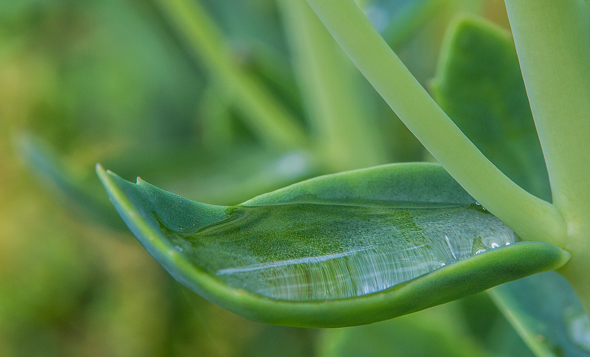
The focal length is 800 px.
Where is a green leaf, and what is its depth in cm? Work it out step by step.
Pixel: (334, 245)
Endpoints: (132, 231), (567, 255)
Span in the image = √((567 − 132)² + (255 − 231)²) = 436 px
Physical span ≈ 4.5 cm
Depth = focal length × physical span ÷ span in the image = 800 × 4.5 ÷ 436 = 8.3 cm
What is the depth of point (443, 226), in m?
0.09
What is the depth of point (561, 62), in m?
0.08
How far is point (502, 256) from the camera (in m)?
0.08
